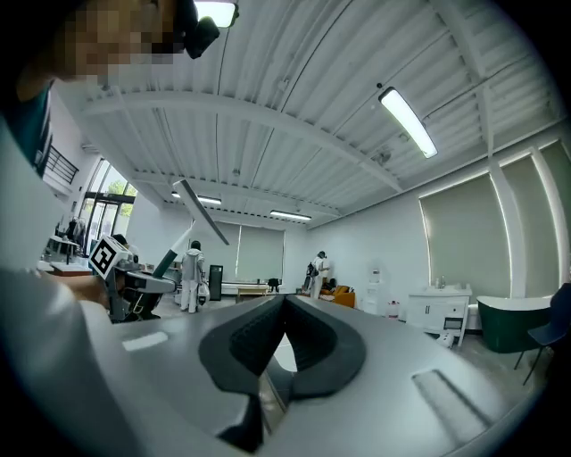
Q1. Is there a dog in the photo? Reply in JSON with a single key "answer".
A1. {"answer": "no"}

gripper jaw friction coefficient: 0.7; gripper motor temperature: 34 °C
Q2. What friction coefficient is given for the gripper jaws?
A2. The gripper jaws' friction coefficient is given as 0.7.

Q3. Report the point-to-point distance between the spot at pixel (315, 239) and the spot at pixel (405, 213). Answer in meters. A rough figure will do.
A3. Roughly 3.4 m.

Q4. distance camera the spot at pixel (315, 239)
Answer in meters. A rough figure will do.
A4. Roughly 5.5 m.

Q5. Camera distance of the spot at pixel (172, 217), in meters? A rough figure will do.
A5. Roughly 4.1 m.

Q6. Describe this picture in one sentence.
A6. A fisheye view over a gripper with black jaws shows a large white room with a ribbed ceiling, strip lights, window blinds, a few people and a green bathtub on the right.

